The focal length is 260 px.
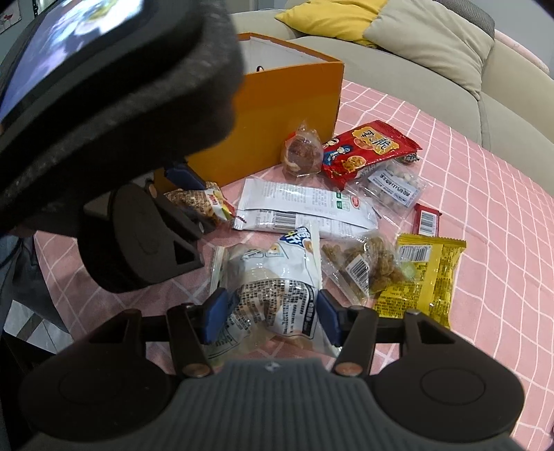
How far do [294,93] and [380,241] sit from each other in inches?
6.39

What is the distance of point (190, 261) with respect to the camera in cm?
13.6

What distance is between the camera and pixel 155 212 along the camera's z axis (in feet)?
0.359

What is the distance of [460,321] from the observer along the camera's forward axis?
18.3cm

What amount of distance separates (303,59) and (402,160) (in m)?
0.184

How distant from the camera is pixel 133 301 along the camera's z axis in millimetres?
193

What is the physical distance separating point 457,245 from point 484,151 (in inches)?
14.22

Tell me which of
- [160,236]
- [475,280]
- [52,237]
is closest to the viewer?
[160,236]

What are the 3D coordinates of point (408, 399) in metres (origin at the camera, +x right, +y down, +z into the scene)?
(0.029, 0.036, 0.042)

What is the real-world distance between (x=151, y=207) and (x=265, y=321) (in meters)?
0.080

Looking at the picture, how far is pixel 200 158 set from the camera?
0.228 m

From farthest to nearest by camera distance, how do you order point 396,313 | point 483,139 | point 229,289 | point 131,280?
point 483,139 > point 396,313 > point 229,289 > point 131,280

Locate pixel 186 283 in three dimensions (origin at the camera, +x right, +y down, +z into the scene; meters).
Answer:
(-0.073, 0.040, 0.204)

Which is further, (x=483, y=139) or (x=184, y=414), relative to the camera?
(x=483, y=139)

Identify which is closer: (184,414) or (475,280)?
(184,414)

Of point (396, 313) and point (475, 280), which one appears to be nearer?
point (396, 313)

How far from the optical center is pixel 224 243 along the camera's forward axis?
0.228 meters

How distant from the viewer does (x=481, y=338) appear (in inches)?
6.71

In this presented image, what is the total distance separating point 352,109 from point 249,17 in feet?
2.478

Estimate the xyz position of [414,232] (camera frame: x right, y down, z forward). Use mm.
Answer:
(142, -3, 235)

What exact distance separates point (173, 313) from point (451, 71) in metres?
0.958

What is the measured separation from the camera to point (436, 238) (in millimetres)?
197

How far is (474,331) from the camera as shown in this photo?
0.577 ft
